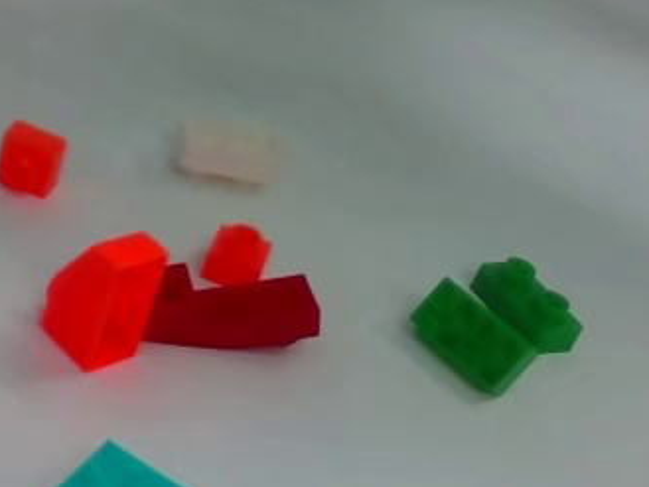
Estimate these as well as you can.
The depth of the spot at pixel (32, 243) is 31.1 cm.
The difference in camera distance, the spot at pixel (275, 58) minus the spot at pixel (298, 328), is 16.1 cm.
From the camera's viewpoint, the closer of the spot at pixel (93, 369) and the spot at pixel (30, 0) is the spot at pixel (93, 369).
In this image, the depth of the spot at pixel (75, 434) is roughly 25.8 cm.
